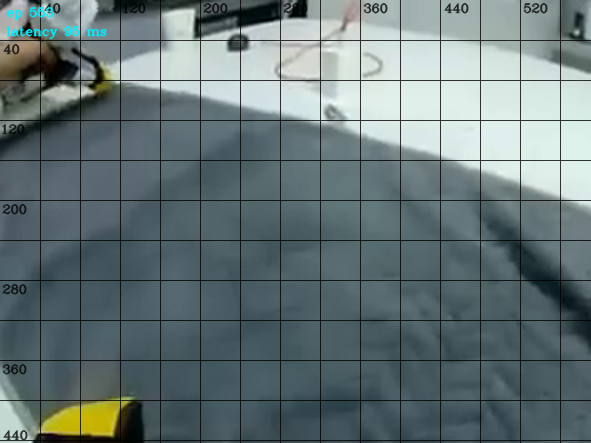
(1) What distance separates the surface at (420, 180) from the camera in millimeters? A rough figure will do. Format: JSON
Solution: {"estimate_mm": 295}
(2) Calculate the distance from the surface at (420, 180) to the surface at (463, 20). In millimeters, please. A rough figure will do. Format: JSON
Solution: {"estimate_mm": 2429}
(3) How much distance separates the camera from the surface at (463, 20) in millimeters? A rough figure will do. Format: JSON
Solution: {"estimate_mm": 2171}
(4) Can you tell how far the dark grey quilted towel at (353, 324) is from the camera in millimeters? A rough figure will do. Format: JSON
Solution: {"estimate_mm": 192}
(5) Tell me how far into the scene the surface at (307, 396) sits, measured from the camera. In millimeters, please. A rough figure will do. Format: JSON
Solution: {"estimate_mm": 161}
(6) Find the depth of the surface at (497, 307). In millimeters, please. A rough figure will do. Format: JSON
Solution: {"estimate_mm": 193}
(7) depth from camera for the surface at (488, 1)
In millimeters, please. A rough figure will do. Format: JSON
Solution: {"estimate_mm": 2027}
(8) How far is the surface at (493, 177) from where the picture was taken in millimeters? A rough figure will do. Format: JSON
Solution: {"estimate_mm": 294}
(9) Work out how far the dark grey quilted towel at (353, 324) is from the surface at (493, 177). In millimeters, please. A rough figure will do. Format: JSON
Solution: {"estimate_mm": 184}
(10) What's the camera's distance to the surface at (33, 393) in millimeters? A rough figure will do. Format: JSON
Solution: {"estimate_mm": 158}
